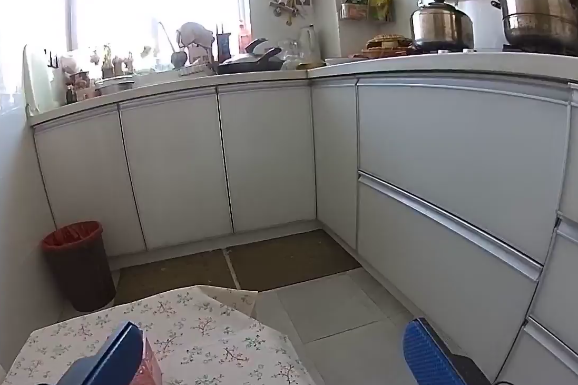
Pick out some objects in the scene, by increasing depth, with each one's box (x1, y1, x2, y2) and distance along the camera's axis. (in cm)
stainless steel pot: [410, 2, 474, 51]; 78.4 cm
brown trash can: [41, 221, 115, 312]; 100.2 cm
brown floor mat: [114, 250, 235, 304]; 128.8 cm
black frying pan: [218, 38, 283, 74]; 129.4 cm
brown floor mat: [228, 230, 359, 291]; 136.1 cm

